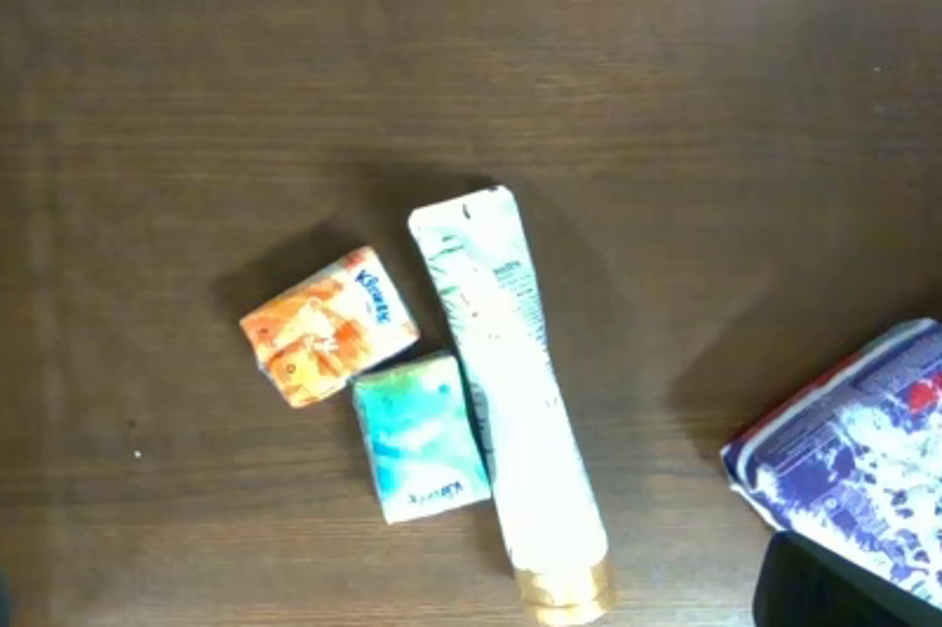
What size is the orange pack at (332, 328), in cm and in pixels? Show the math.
Real span ~ 7.6 cm
Edges: (262, 370), (395, 291)
Span in the image = sqrt((395 - 262)**2 + (370 - 291)**2) = 155 px
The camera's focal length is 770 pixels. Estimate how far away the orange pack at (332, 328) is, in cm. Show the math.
Depth = focal length * real span / span in the image = 770 * 7.6 / 155 = 37.8 cm
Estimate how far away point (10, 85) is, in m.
0.389
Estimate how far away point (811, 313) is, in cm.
40.6
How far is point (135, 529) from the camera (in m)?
0.396
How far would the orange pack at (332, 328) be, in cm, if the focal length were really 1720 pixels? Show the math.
Depth = focal length * real span / span in the image = 1720 * 7.6 / 155 = 84.3 cm
